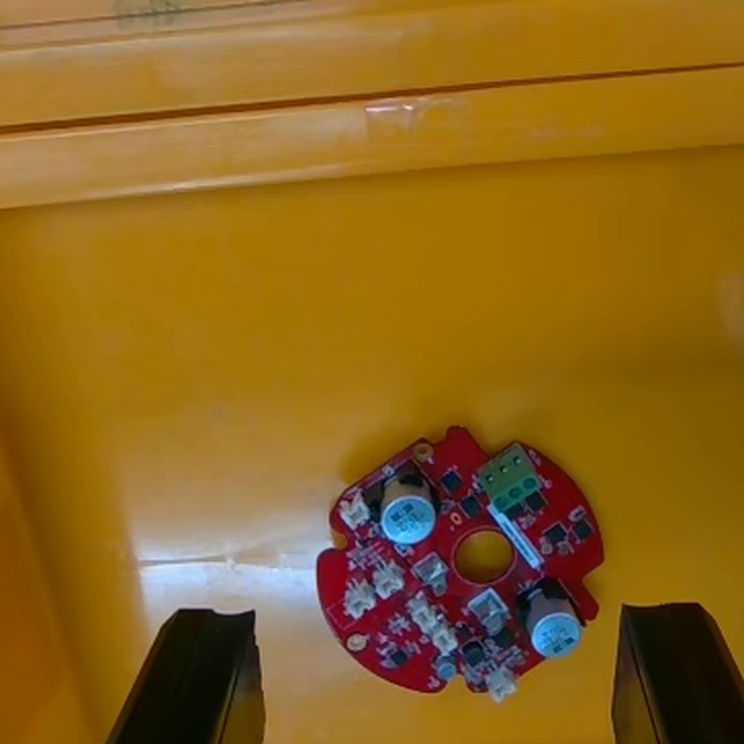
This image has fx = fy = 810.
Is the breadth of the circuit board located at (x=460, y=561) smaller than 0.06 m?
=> no
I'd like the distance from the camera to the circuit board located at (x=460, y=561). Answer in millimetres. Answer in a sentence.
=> From the lens, the circuit board located at (x=460, y=561) is about 258 mm away.
